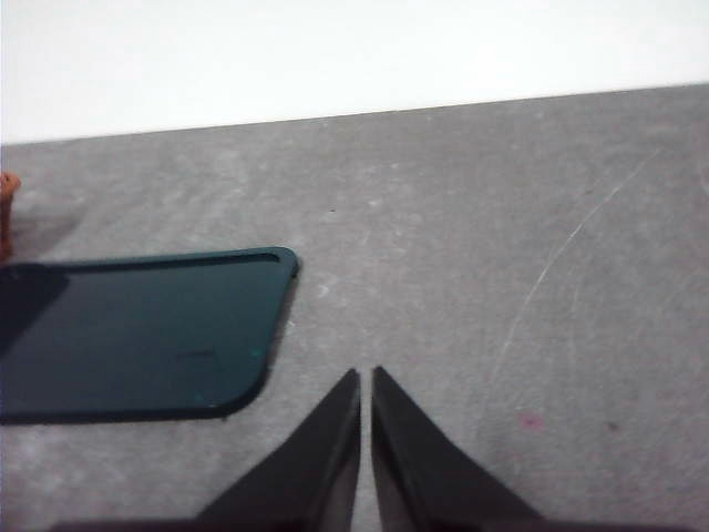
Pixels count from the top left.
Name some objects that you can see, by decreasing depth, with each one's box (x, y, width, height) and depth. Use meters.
- orange-brown object: [0, 172, 21, 92], 0.434 m
- dark green tray: [0, 247, 298, 176], 0.325 m

